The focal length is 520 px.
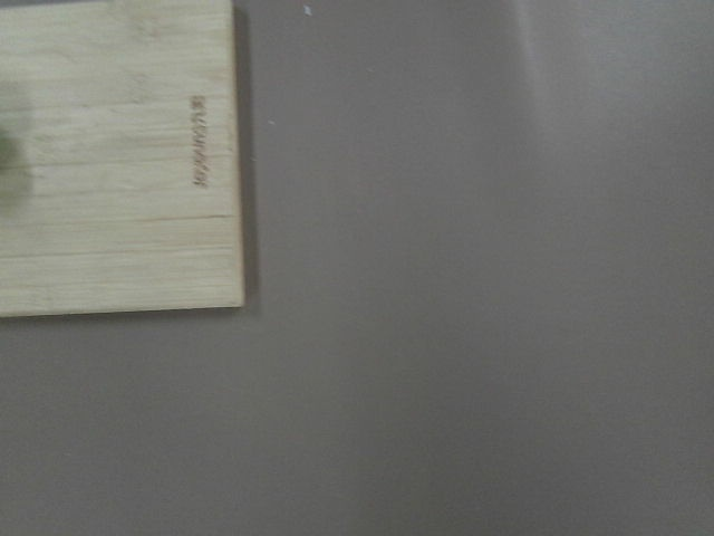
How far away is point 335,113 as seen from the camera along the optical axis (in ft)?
1.309

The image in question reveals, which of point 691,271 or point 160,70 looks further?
point 160,70

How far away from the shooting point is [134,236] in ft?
1.255

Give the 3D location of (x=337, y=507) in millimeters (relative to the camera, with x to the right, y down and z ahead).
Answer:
(-14, 166, 364)

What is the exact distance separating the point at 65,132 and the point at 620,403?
0.454 m

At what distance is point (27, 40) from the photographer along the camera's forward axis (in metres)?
0.404

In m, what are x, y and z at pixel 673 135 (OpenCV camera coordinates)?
(0.234, -0.100, 0.384)

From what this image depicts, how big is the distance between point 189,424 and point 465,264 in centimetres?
23.3

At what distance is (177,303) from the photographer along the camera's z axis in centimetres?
37.5

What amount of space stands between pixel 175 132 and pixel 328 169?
0.387 ft

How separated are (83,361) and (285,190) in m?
0.198

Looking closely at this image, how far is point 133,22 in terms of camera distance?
40.2cm

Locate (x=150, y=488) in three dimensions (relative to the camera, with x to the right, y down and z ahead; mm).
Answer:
(-149, 156, 373)

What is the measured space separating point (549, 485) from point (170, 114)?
0.384 m

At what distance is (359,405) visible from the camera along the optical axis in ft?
1.220

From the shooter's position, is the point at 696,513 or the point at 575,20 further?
the point at 575,20

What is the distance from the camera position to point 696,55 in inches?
15.37

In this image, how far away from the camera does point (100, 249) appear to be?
38.2 cm

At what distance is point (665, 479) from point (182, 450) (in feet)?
1.112

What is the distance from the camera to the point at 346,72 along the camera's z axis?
40.3 cm
